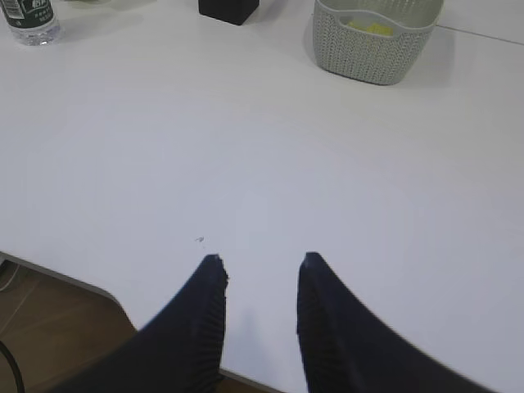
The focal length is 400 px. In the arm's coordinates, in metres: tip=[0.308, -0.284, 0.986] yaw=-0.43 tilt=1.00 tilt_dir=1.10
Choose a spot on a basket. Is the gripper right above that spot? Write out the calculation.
Basket: at (370, 41)
Where the gripper would land: (237, 370)
Gap right in the picture ≈ 0.155 m
Gap up in the picture ≈ 0.360 m
Picture right, in the arm's axes = (cos(yaw), sin(yaw)) = (cos(-0.43), sin(-0.43)) = (0.909, -0.417)
Picture up, in the arm's axes = (-sin(yaw), cos(yaw)) = (0.417, 0.909)
Move = gap right · picture right + gap up · picture up = 0.155 · (0.909, -0.417) + 0.360 · (0.417, 0.909) = (0.291, 0.263) m
Target = tip + move = (0.308, -0.284) + (0.291, 0.263) = (0.599, -0.021) m
Distance to move = √(0.291² + 0.263²) = 0.392 m
Lined up (within 0.02 m)? 0.392 ≥ 0.02, so no
